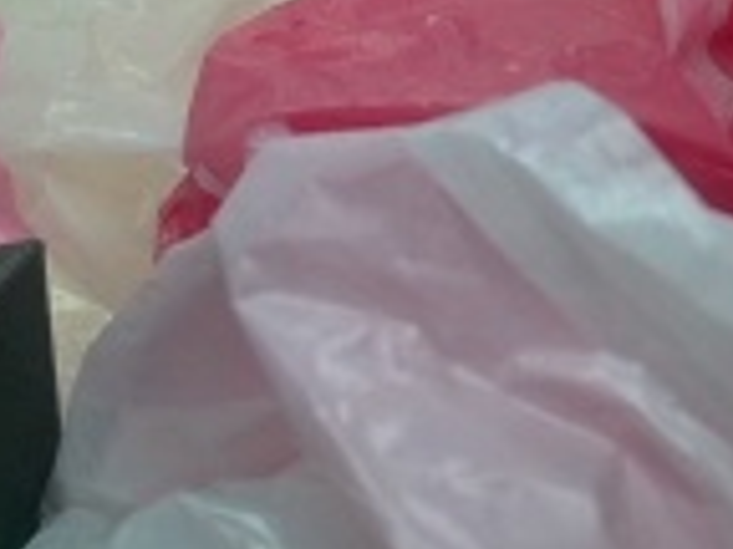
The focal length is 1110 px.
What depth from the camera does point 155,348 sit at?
0.09m

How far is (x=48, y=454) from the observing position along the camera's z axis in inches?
3.67

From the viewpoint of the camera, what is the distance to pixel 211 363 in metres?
0.09

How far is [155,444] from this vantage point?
90 mm

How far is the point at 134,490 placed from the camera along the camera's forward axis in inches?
3.53
